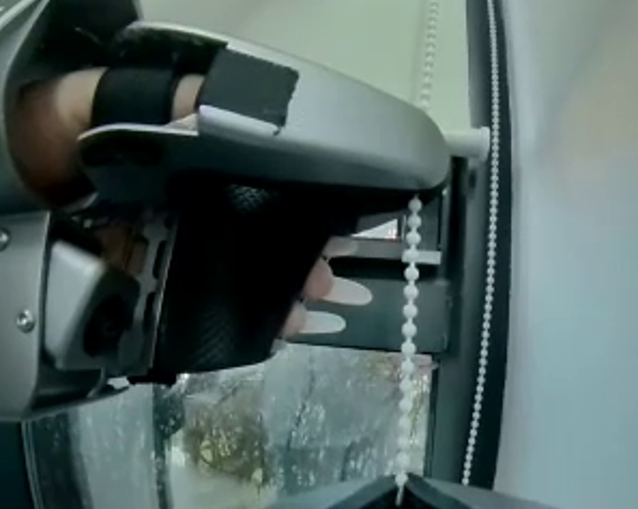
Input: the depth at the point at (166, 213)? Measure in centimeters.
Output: around 12.7 centimetres
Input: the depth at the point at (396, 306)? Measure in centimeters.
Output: around 26.6 centimetres
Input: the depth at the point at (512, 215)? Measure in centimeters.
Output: around 20.6 centimetres
